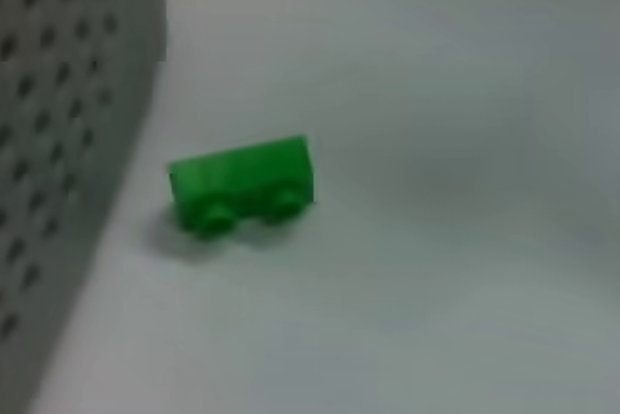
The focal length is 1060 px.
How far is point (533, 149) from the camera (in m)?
0.258
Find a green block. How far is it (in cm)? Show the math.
Location: (265, 179)
Edges: (176, 203), (312, 175)
Apparent size = √((312 - 176)² + (203 - 175)²) = 139 px
Actual size ≈ 3.0 cm
Depth = focal length · actual size / apparent size = 1060 · 3.0 / 139 = 22.9 cm
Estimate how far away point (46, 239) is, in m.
0.199
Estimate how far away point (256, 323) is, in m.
0.236
